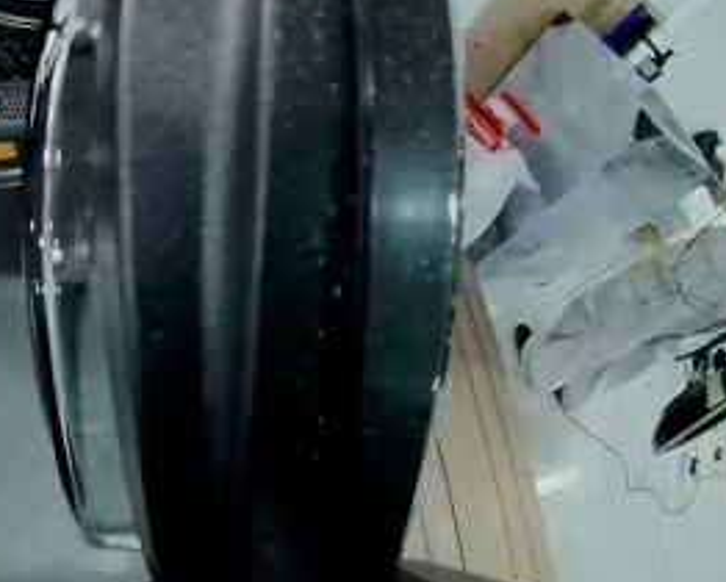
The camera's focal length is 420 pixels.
Pick the farther one: the spot at (641, 400) or the round black washing-machine door at (264, 131). Answer in a sentence.
Of the spot at (641, 400) and the round black washing-machine door at (264, 131), the one sitting further away is the spot at (641, 400).

what is distance of the spot at (525, 516) to the camera
Answer in a sentence.
From where the picture was taken, the spot at (525, 516) is about 41.7 in away.

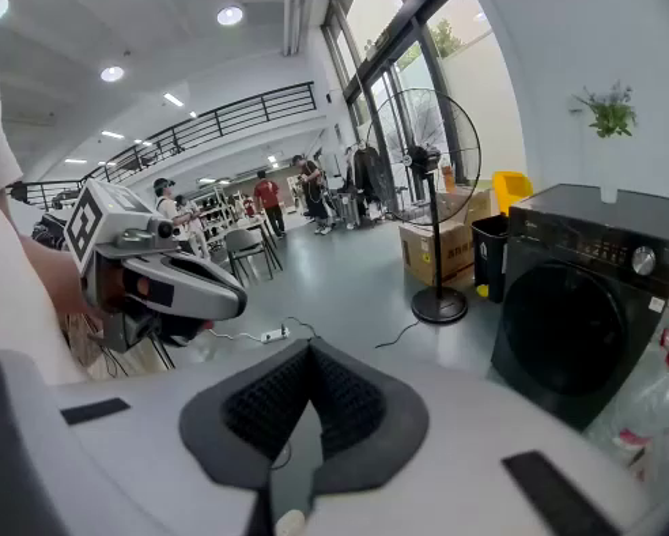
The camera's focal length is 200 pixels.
Pick the farther one: the spot at (246, 102) or the spot at (484, 169). Answer in a sentence.
Of the spot at (246, 102) and the spot at (484, 169), the one sitting further away is the spot at (246, 102).

what is distance of the spot at (389, 82) to the camera
Answer in a sentence.
From where the picture was taken, the spot at (389, 82) is about 88.2 in away.

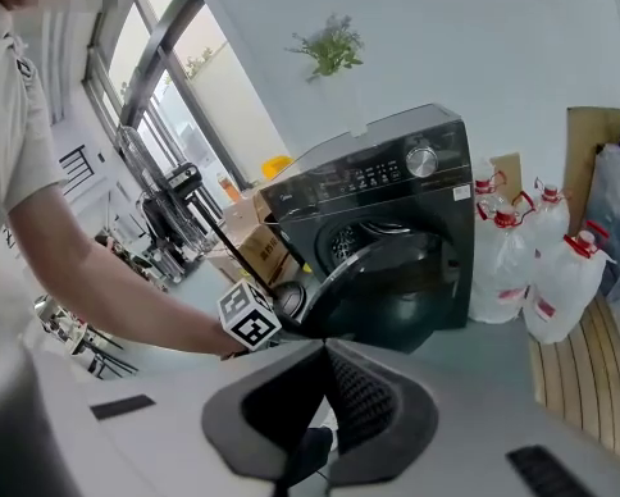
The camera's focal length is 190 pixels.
Pick the farther one: the dark grey front-loading washing machine at (387, 183) or the spot at (146, 237). Answer in a sentence.
Of the dark grey front-loading washing machine at (387, 183) and the spot at (146, 237), the one sitting further away is the spot at (146, 237).

what is distance of the spot at (233, 340) to the camera
Answer in a sentence.
From where the picture was taken, the spot at (233, 340) is about 11.8 in away.

